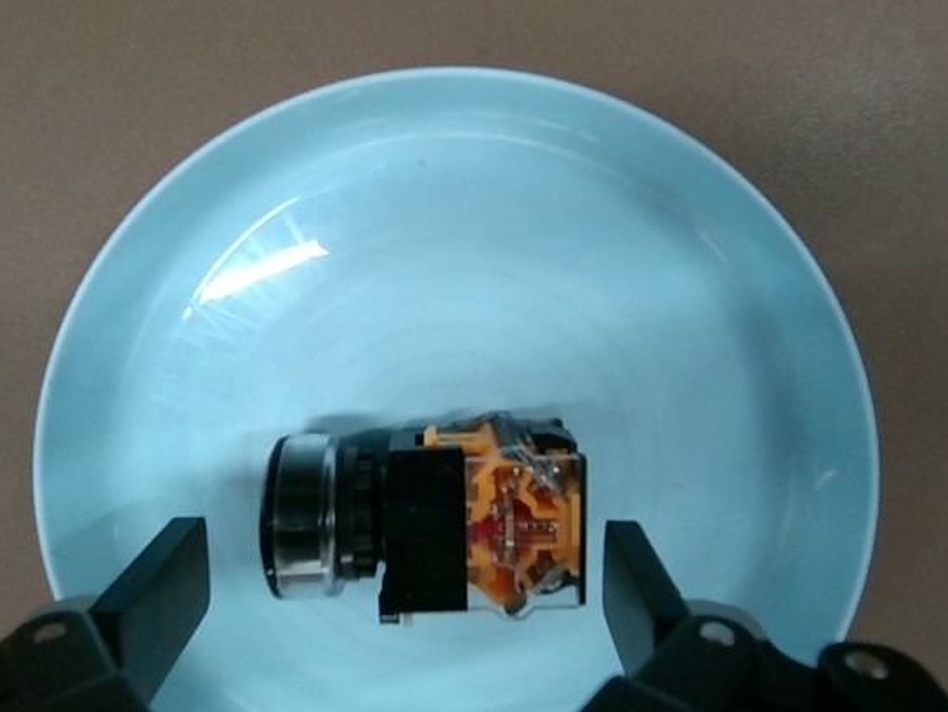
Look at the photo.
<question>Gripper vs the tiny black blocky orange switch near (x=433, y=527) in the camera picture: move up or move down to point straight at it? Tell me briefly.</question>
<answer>Should be up.</answer>
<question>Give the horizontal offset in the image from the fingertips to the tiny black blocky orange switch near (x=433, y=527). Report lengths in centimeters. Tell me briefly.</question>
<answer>Close to 0.7 centimetres to the right.</answer>
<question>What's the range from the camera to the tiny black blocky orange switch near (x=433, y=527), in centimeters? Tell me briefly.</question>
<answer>13.8 centimetres or so.</answer>
